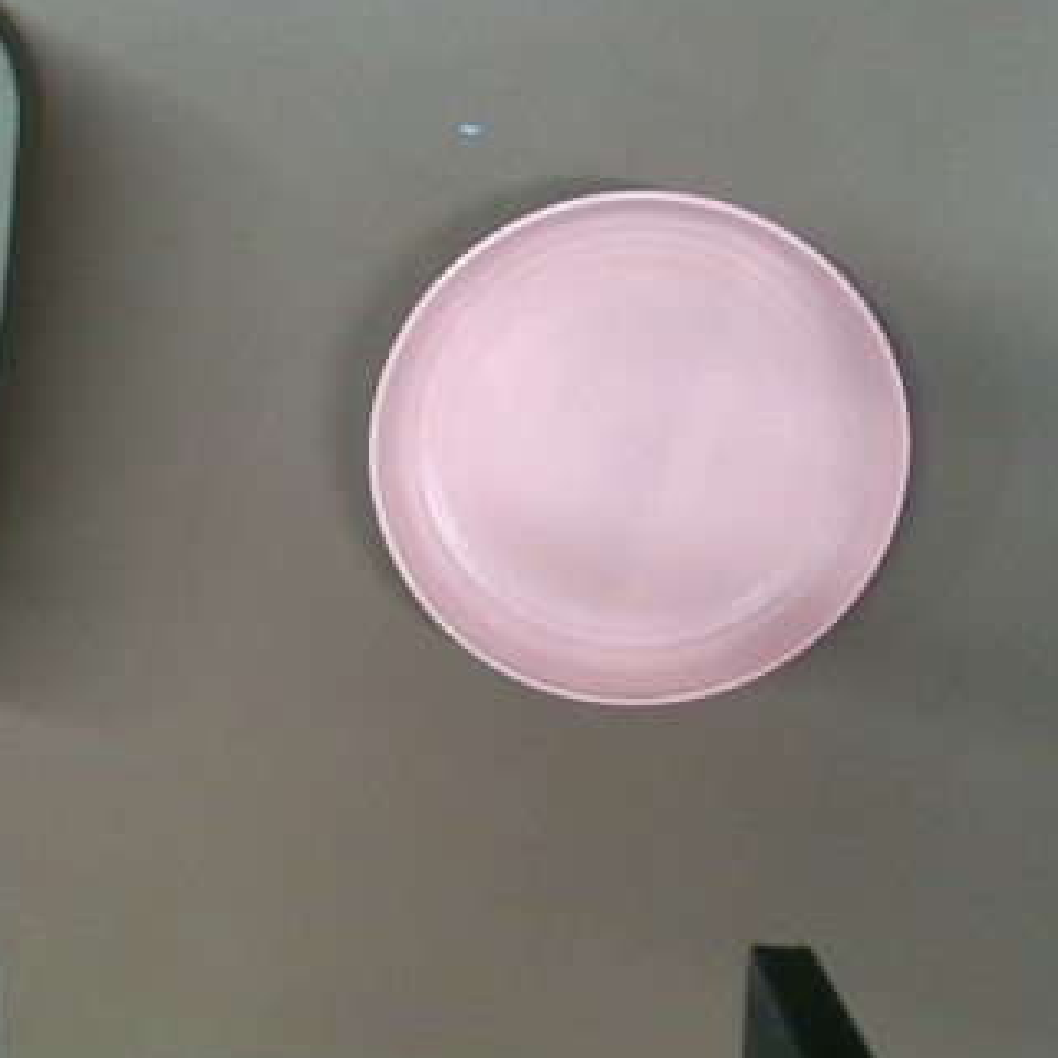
Please check if the pink plate @ (644, 420)'s width goes beyond 0.1 m.

yes

How far does the pink plate @ (644, 420) lie from the point of view of this shot?

0.490 m

